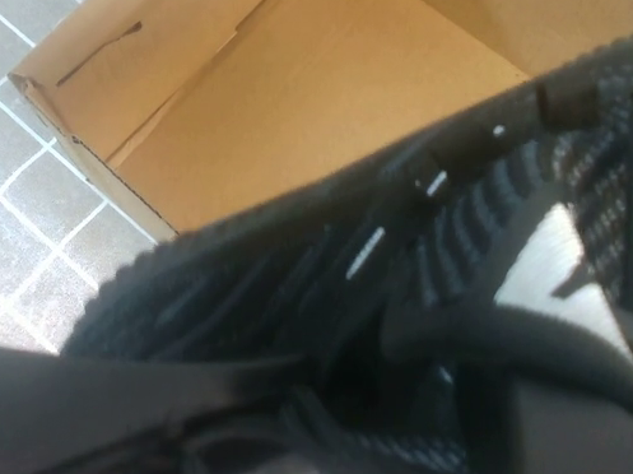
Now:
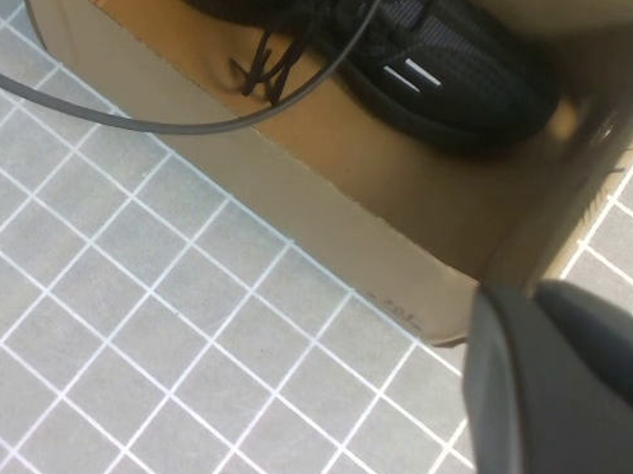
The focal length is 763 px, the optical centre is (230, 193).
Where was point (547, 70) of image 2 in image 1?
out of view
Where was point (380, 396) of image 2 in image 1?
out of view
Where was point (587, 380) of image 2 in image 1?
on the gripper
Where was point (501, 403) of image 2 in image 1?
on the gripper
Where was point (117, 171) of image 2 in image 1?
hidden
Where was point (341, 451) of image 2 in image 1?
out of view
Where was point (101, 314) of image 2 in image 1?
out of view
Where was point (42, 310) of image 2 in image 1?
out of view
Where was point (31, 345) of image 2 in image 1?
out of view
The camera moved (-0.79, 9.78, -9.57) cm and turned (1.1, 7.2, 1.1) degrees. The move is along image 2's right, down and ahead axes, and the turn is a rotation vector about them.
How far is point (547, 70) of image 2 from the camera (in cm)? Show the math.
Same point in image 1: out of view, so can't triangulate
Depth ≈ 47.9 cm
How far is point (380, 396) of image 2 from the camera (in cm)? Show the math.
Same point in image 1: out of view, so can't triangulate
Depth ≈ 45.2 cm
